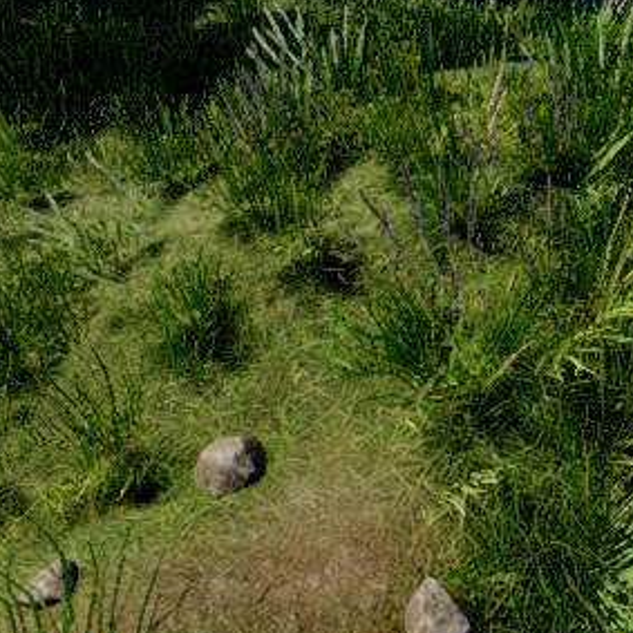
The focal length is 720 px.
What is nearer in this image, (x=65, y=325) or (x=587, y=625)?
(x=587, y=625)

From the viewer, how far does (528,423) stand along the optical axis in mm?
3598

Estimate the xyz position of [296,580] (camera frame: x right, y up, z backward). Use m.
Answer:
(-0.06, -1.02, -3.07)

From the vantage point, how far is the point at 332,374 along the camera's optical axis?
13.3ft

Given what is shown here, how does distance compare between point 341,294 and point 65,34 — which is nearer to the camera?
point 341,294

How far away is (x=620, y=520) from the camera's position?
323cm

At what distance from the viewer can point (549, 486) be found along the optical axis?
3.46 metres

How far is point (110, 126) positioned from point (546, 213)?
5.43 m

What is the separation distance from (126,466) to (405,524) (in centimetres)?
166

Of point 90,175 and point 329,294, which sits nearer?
point 329,294

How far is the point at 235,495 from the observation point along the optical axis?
144 inches

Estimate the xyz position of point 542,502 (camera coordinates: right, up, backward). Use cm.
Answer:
(106, -83, -341)

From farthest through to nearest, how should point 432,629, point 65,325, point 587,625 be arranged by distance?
1. point 65,325
2. point 587,625
3. point 432,629

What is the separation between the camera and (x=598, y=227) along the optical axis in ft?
12.5

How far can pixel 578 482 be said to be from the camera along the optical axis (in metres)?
3.49

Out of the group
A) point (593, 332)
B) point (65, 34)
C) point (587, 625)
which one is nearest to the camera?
point (587, 625)

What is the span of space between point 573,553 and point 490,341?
1075mm

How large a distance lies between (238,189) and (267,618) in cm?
306

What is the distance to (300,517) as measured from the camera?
340 cm

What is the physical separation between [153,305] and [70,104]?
4.49 m

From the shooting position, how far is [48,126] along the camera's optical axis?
7.83 m

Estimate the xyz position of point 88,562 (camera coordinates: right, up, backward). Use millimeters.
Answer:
(-978, -1039, -3452)

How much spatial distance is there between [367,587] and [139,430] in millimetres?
1784
